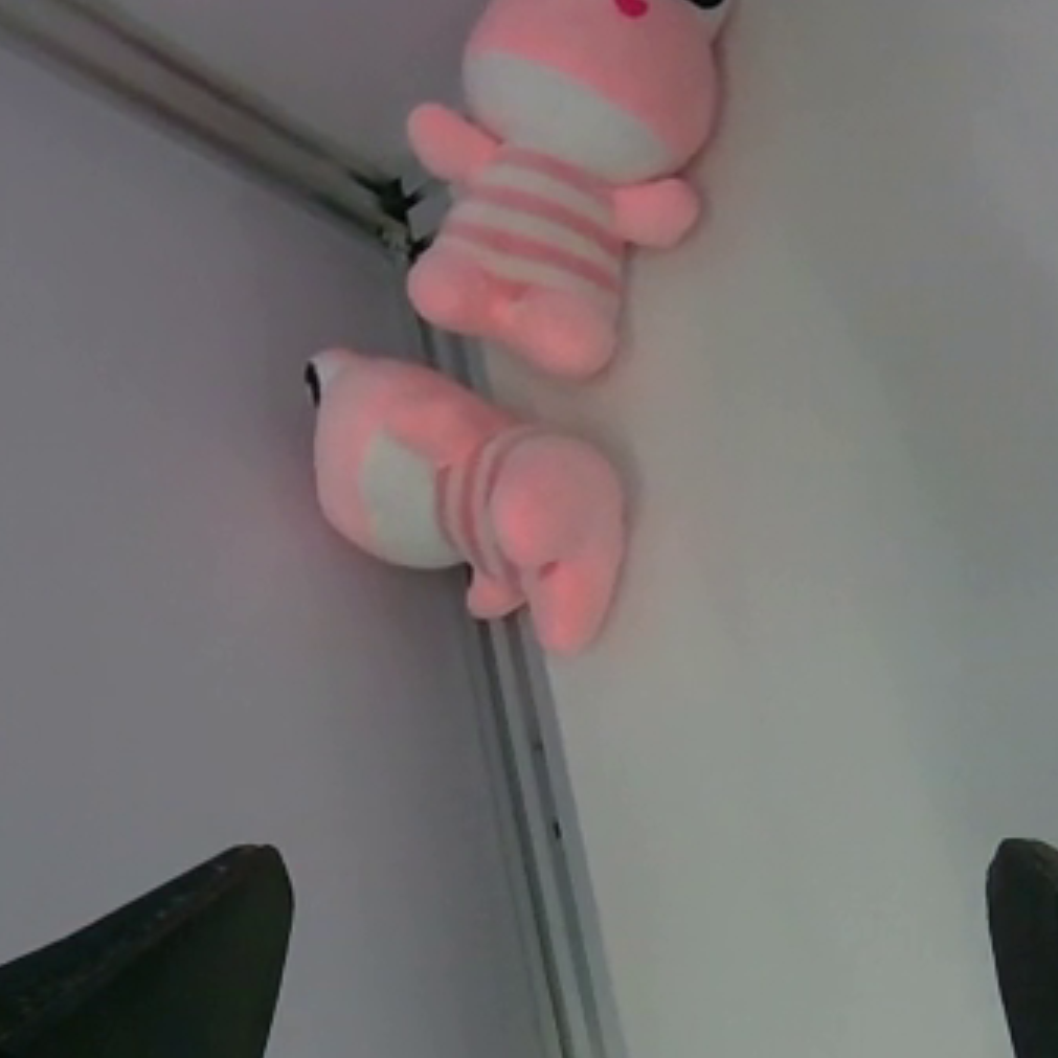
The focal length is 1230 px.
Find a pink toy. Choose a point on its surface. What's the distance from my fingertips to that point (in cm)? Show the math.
Where the fingertips would meet: at (632, 873), depth ≈ 14.9 cm
Pink toy: at (591, 76), depth ≈ 52.7 cm
Ahead = object depth - fingertip depth = 52.7 - 14.9 = 37.8 cm
Right of the fingertips ≈ -1.5 cm
Down from the fingertips ≈ -29.5 cm
Total distance = sqrt(ahead^2 + right^2 + down^2) = sqrt(37.8^2 + (-1.5)^2 + (-29.5)^2) = 48.0 cm
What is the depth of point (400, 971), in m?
0.57
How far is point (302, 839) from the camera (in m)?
0.55
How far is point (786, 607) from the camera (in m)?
0.54
